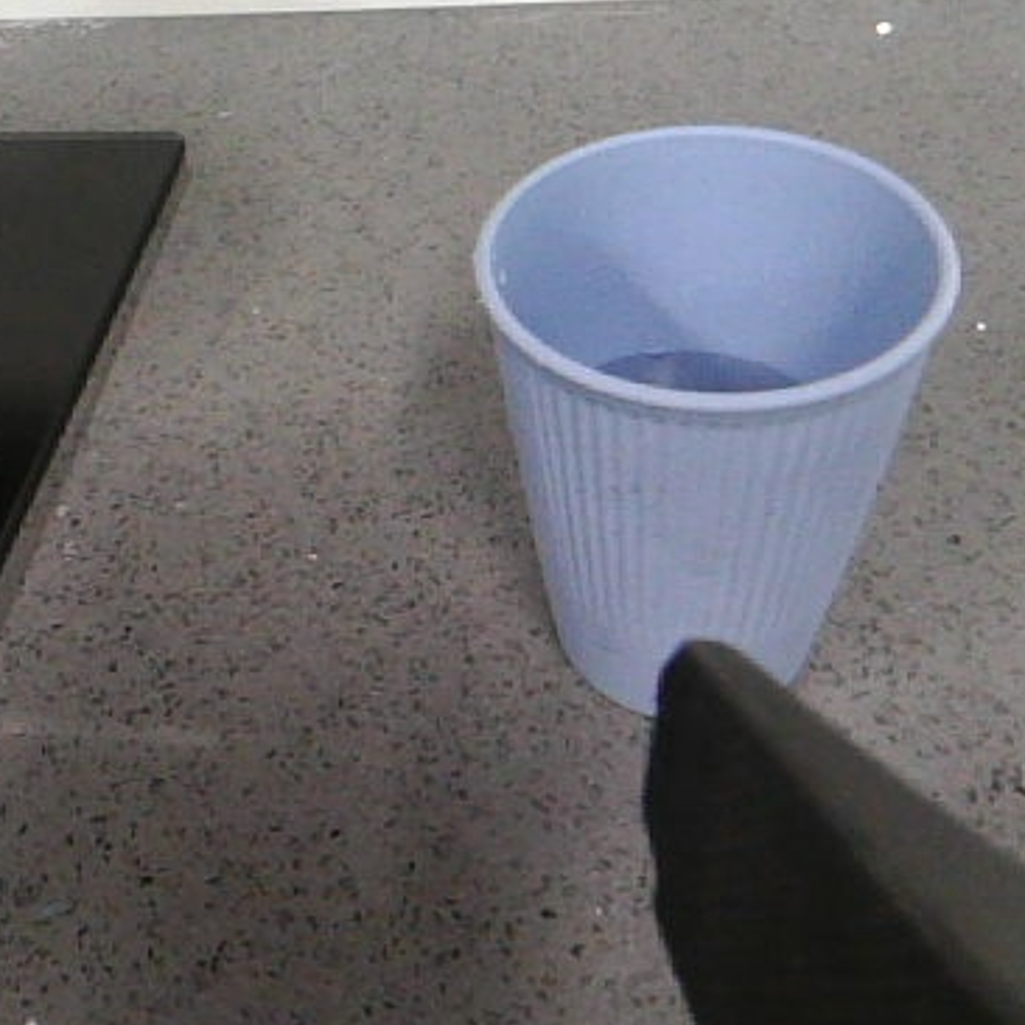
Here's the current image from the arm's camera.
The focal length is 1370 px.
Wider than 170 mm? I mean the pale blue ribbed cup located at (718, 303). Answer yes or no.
No.
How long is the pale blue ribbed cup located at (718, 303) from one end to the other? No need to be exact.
113 mm.
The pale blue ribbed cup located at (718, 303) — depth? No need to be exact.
288 mm.
